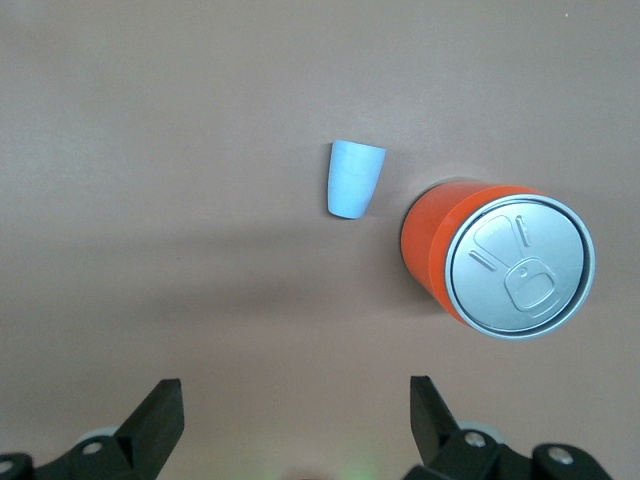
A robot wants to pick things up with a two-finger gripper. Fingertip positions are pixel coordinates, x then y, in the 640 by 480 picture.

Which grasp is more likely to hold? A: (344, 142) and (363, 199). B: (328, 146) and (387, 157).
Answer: B

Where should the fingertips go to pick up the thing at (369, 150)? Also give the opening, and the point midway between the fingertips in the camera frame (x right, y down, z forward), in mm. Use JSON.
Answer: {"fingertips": [[322, 175], [381, 187]], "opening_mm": 90, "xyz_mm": [44, -90, 580]}

